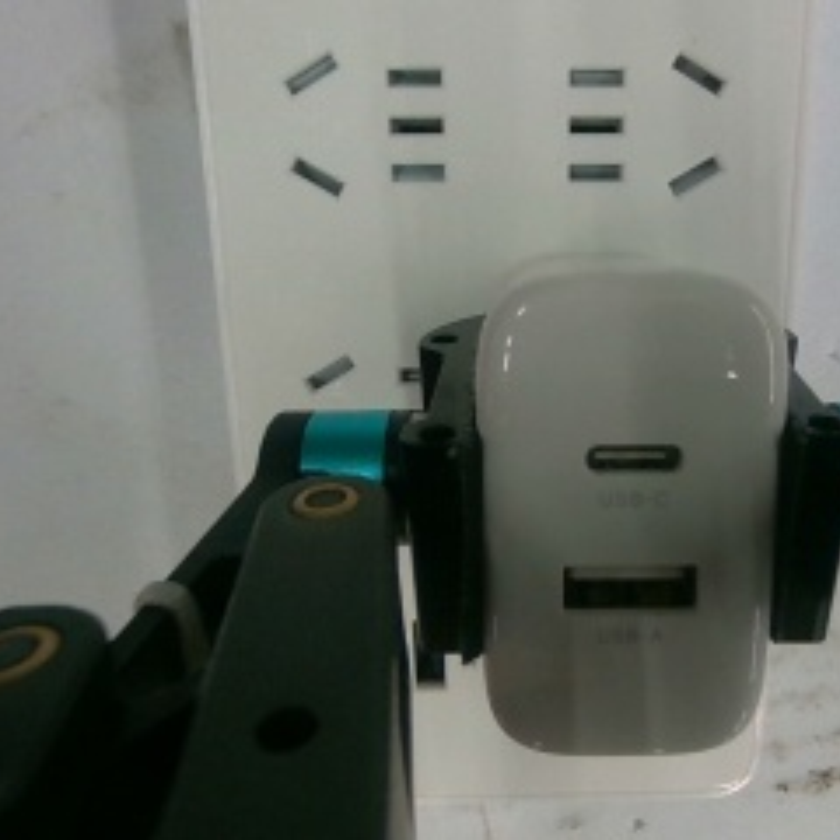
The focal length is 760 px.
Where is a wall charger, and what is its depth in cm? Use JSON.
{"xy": [628, 348], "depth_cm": 7.6}
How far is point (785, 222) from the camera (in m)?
0.110
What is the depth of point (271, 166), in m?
0.107
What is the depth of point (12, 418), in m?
0.146
